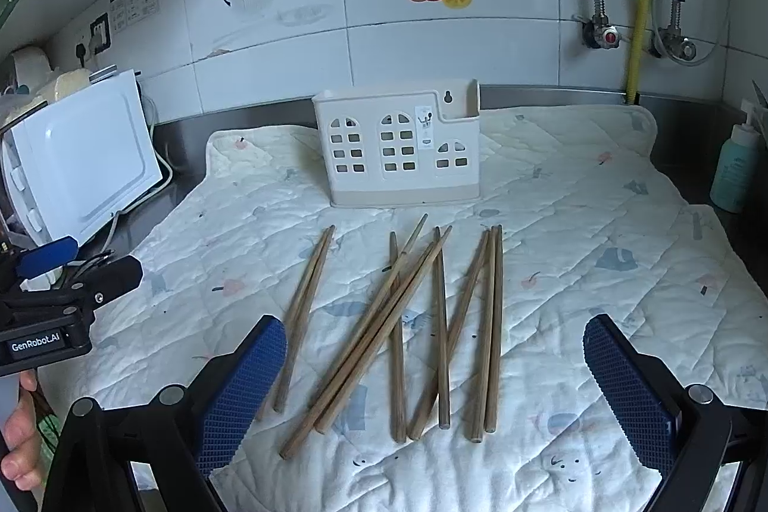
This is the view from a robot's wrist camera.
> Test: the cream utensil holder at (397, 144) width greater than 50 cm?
no
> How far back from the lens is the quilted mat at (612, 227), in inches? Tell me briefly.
From where the picture was taken, the quilted mat at (612, 227) is about 14.9 in away.
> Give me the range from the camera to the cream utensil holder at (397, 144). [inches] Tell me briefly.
The distance between the lens and the cream utensil holder at (397, 144) is 16.4 in.
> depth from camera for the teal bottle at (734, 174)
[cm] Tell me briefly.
The teal bottle at (734, 174) appears at a camera distance of 37.9 cm.
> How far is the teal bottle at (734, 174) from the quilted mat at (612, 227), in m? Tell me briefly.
Going straight from the teal bottle at (734, 174) to the quilted mat at (612, 227) covers 0.229 m.
